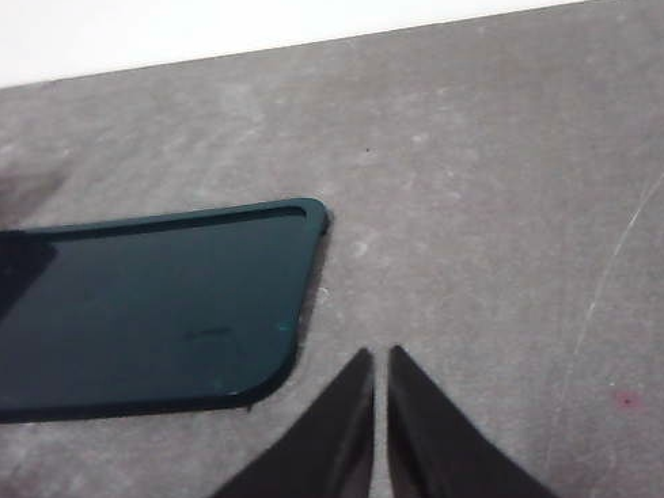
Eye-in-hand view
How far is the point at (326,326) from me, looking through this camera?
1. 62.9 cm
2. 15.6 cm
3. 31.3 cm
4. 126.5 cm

3. 31.3 cm

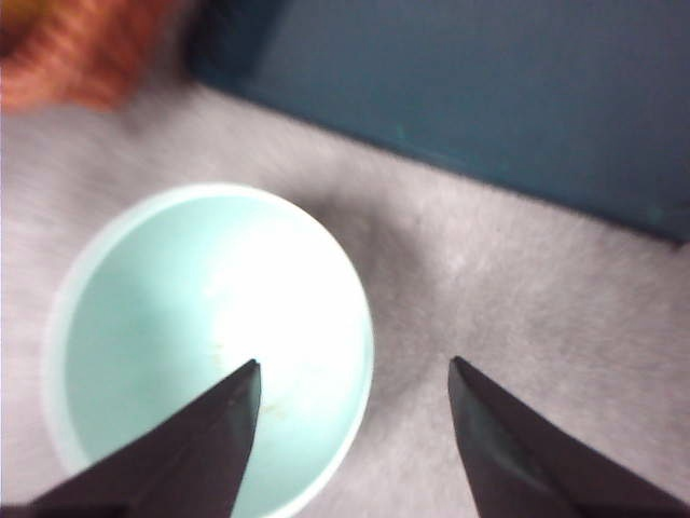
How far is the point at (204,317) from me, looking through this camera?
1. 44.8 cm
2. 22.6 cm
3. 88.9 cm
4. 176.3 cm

2. 22.6 cm

